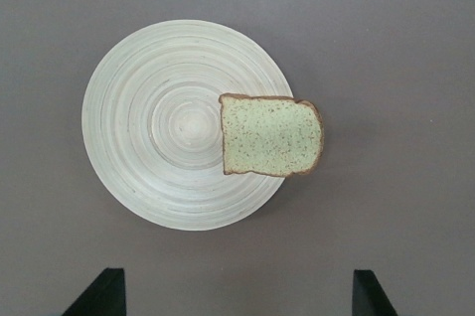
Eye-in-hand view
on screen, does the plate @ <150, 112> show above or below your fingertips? Above.
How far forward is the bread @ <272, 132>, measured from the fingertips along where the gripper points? 35.7cm.
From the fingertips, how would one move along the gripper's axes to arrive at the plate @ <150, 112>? Left: 15.3cm, up: 5.5cm and forward: 38.8cm.
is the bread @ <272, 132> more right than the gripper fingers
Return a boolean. True
